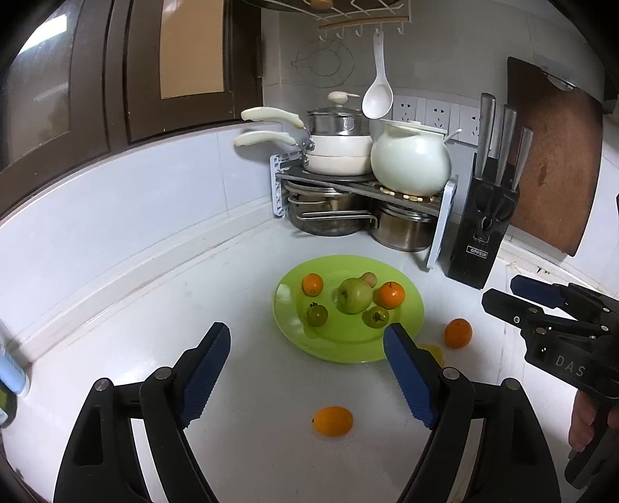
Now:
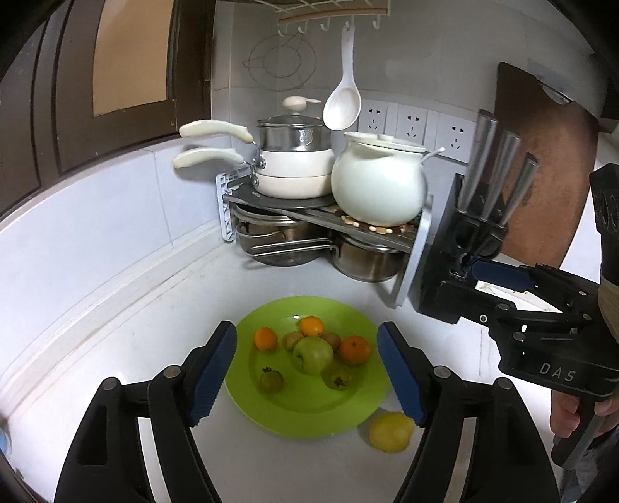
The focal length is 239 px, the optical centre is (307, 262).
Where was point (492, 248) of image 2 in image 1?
[507, 211]
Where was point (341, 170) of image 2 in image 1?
[379, 149]
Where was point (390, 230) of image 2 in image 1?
[420, 199]
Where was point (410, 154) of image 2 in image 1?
[434, 133]
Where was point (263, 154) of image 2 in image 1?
[312, 137]
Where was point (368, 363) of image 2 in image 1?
[402, 306]
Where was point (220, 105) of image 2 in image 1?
[272, 98]
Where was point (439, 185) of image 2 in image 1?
[463, 168]
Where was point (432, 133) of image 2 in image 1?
[455, 123]
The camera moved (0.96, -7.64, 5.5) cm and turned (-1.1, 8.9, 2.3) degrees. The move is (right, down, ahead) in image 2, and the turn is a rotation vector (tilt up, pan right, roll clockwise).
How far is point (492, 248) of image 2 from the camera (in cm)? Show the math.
Match in image 1: (507, 211)
Lens distortion: too large to triangulate
Depth ≈ 24.9 cm
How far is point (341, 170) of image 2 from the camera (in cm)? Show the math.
Match in image 1: (379, 149)
Lens distortion: too large to triangulate
Depth ≈ 32.1 cm
